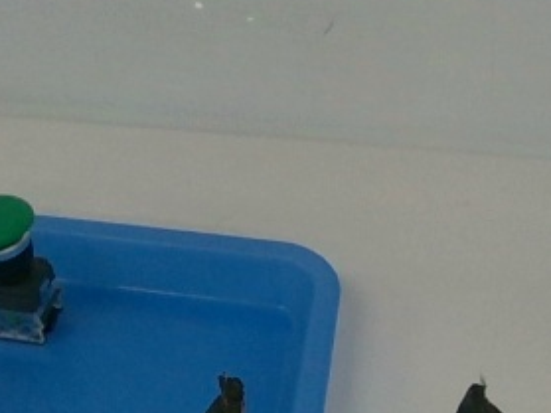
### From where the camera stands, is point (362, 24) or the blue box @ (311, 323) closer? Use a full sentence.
Between point (362, 24) and the blue box @ (311, 323), the one closer to the camera is the blue box @ (311, 323).

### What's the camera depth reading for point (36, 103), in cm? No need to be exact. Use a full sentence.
The scene depth at point (36, 103) is 62 centimeters.

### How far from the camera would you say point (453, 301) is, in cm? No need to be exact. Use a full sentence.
From the viewpoint of this photo, point (453, 301) is 44 centimeters away.

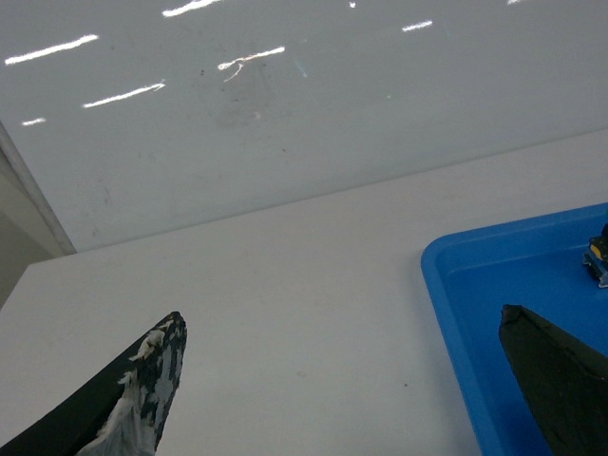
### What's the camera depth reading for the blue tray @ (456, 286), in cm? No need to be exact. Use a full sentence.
The scene depth at the blue tray @ (456, 286) is 36 centimeters.

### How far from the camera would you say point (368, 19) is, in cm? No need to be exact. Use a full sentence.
From the viewpoint of this photo, point (368, 19) is 43 centimeters away.

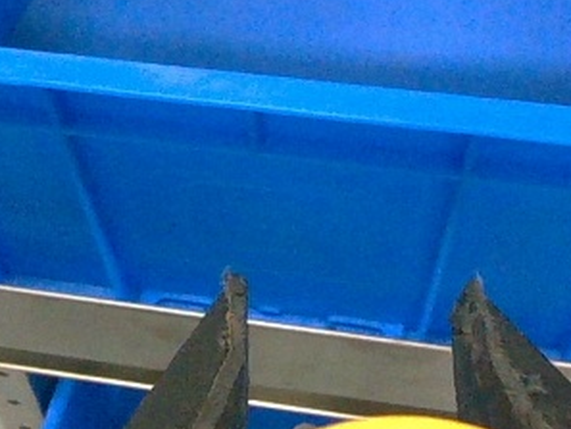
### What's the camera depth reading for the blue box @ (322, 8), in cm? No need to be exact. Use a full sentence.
The scene depth at the blue box @ (322, 8) is 50 centimeters.

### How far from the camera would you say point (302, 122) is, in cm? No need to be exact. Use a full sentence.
From the viewpoint of this photo, point (302, 122) is 24 centimeters away.

